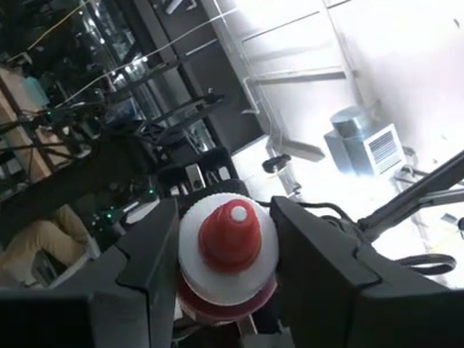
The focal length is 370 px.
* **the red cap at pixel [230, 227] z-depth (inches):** 3.5
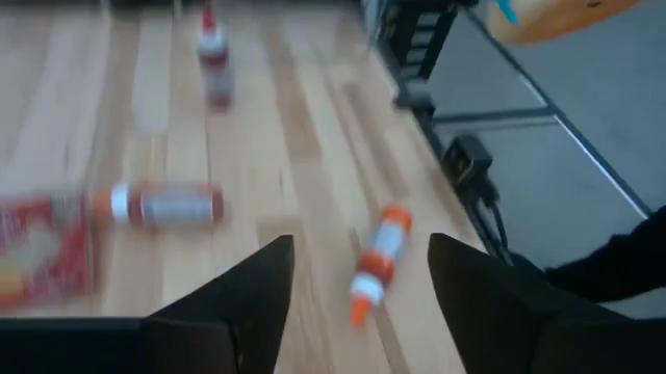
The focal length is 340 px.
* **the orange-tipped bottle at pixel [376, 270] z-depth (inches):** 11.7
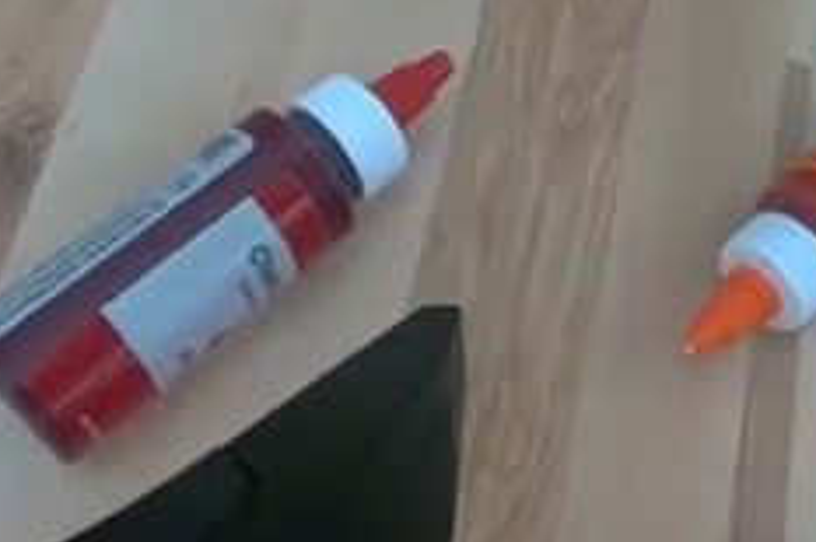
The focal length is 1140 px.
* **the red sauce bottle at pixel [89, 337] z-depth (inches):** 8.4
